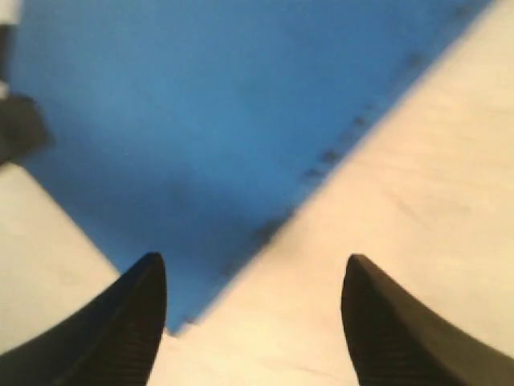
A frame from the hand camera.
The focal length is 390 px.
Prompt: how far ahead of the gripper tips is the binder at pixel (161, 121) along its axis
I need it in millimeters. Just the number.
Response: 63

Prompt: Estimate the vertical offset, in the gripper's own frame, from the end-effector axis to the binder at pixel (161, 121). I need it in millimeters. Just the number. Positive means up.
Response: 35

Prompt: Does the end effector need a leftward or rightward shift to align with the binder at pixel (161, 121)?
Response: left

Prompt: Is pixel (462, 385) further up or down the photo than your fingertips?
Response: down

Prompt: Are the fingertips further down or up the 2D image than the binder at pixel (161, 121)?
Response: down

